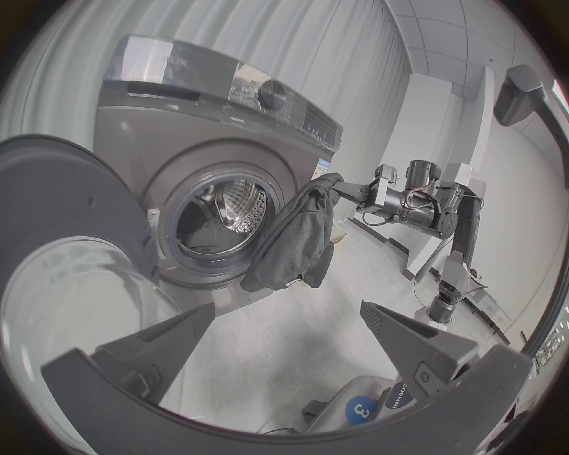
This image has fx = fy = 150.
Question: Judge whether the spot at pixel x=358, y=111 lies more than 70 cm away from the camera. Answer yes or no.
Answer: yes

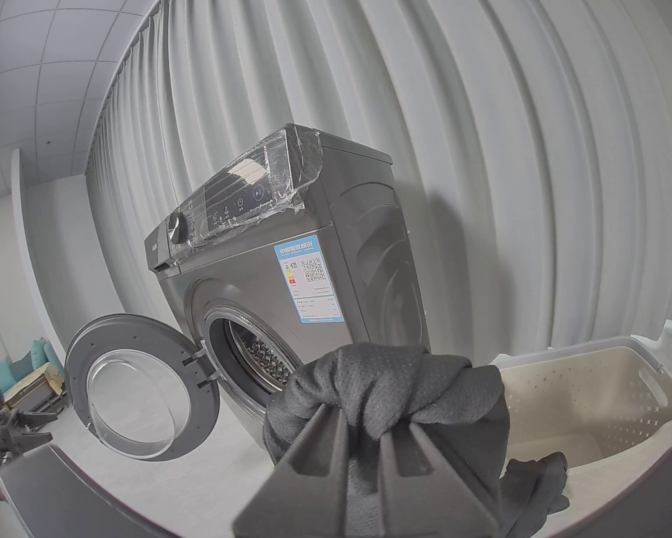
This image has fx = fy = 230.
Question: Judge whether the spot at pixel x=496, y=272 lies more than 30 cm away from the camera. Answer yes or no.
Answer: yes

